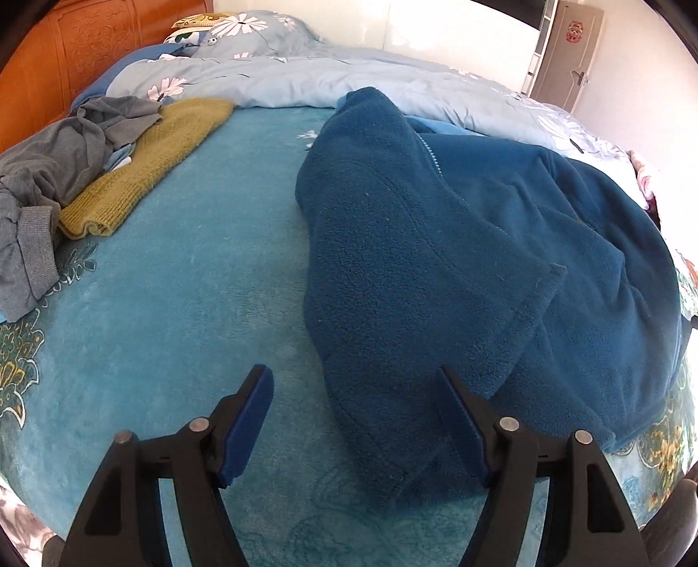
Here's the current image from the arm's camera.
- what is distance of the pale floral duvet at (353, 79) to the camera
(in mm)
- About 432 millimeters
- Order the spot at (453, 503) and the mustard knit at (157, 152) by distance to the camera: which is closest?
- The spot at (453, 503)
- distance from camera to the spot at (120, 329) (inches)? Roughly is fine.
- About 6 inches
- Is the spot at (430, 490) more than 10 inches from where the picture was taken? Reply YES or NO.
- NO
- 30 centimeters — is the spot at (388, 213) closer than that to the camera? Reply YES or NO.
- YES
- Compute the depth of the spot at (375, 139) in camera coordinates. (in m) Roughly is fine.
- About 0.20 meters
